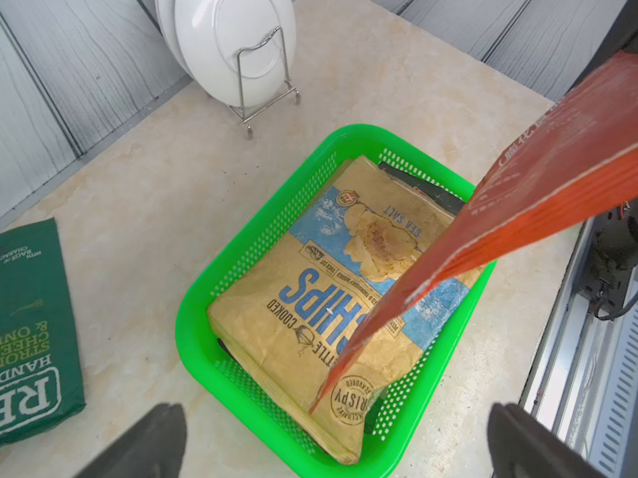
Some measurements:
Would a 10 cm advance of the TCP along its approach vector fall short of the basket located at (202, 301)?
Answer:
yes
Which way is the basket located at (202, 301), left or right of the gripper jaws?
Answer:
Left for the basket located at (202, 301).
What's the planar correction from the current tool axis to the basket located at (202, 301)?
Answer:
The gripper should go 13.3 cm left and 14.3 cm down.
